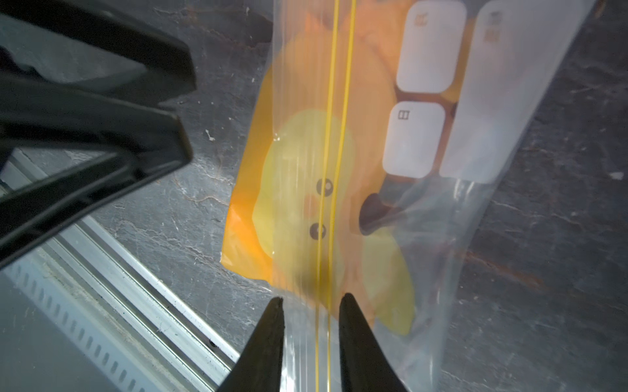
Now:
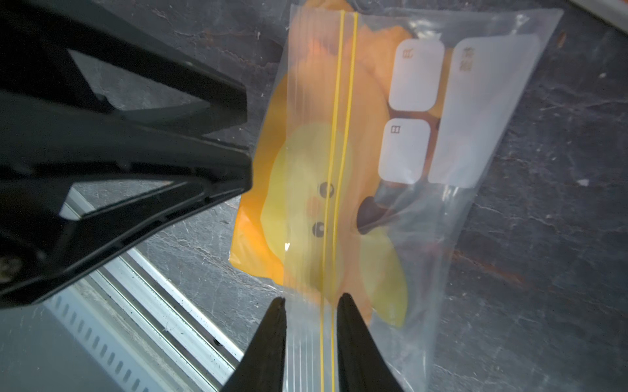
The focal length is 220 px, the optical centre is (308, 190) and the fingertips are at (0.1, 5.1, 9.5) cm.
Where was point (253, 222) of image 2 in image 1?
[245, 221]
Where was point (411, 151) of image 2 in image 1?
[422, 140]
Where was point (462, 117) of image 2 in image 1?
[483, 99]
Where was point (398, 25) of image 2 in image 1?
out of view
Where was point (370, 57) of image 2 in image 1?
[374, 31]
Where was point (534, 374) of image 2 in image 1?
[550, 382]
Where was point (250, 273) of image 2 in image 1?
[243, 274]
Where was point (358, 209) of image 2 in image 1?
[361, 208]
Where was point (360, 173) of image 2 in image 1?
[362, 167]
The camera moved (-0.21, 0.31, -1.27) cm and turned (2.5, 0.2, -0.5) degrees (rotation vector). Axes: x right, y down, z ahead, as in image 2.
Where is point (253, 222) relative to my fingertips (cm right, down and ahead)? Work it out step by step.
Match in image 1: (245, 221)
Lens distortion: small
Without the rotation = (245, 221) rotated by (-2.5, -0.2, 0.5) degrees = (243, 230)
Disparity in x = 243 - 253 = -10 px
Pixels from centre = 243 - 308 = -65 px
Depth = (focal length * move right - pixels from centre * move ahead) / disparity = (220 * (-0.21) - (-65) * (-1.27)) / (-10) = (-46.2 - 82.55) / (-10) = -128.75 / (-10) = 12.9 cm
Right of the camera = (x - centre x) * depth / focal length = (253 - 308) * 12.9 / 220 = -3.2 cm
Down from the camera = (y - centre y) * depth / focal length = (222 - 190) * 12.9 / 220 = 1.9 cm
From the fingertips = (right, down, depth) - fingertips = (-3.2, 1.9, 12.9) - (0.1, 5.1, 9.5) = (-3.3, -3.2, 3.4) cm
Between the fingers? no
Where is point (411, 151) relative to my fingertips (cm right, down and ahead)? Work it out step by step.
Match in image 1: (422, 140)
Lens distortion: small
Without the rotation = (422, 140) rotated by (-2.5, -0.2, 0.5) degrees = (420, 151)
Disparity in x = 420 - 411 = 9 px, too small to triangulate
Depth ≈ 11.9 cm
Right of the camera ≈ 5.6 cm
Down from the camera ≈ -1.9 cm
From the fingertips = (right, down, depth) - fingertips = (5.6, -1.9, 11.9) - (0.1, 5.1, 9.5) = (5.5, -7.0, 2.4) cm
Between the fingers? no
